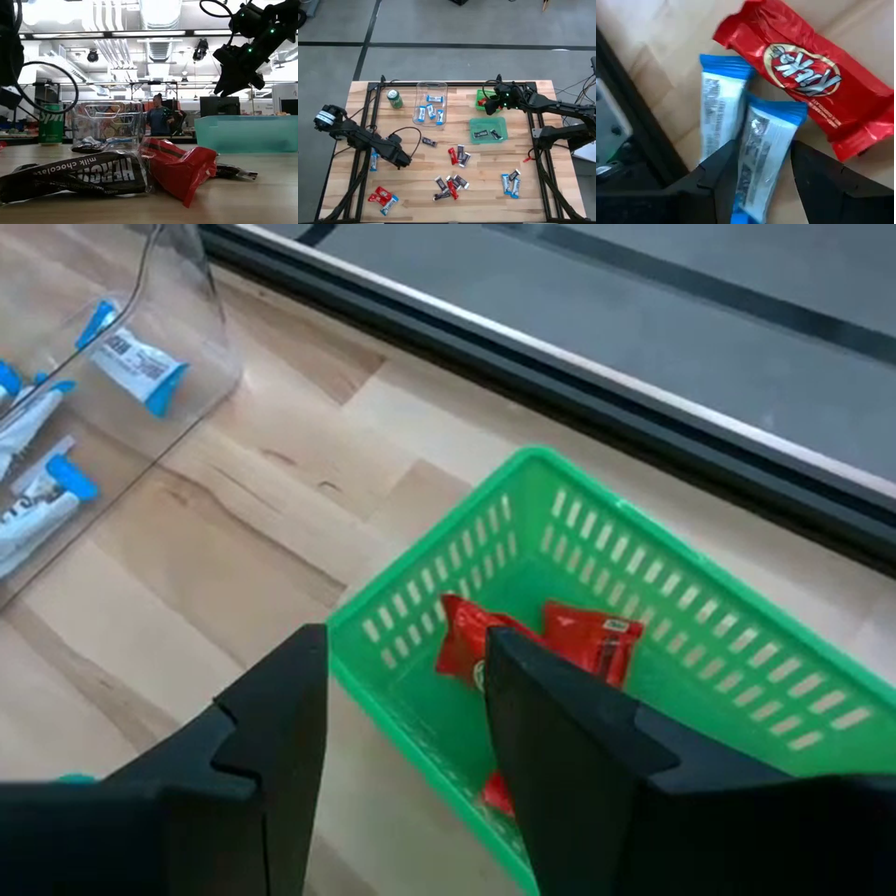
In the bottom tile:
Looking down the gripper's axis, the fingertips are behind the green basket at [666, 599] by 0.098 m.
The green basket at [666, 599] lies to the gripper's right.
